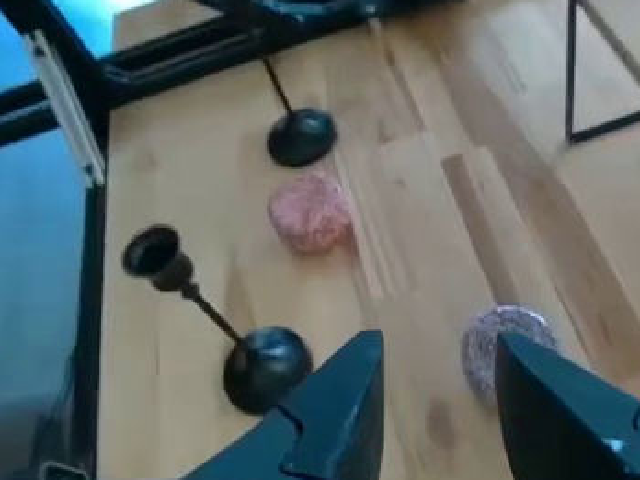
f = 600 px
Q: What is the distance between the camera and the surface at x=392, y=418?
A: 16.0 inches
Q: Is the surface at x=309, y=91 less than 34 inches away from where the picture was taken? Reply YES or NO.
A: YES
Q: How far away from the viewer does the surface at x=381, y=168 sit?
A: 20.9 inches
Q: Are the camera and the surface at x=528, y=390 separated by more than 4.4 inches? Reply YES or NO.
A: NO
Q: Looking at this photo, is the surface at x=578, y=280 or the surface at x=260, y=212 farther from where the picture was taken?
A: The surface at x=260, y=212
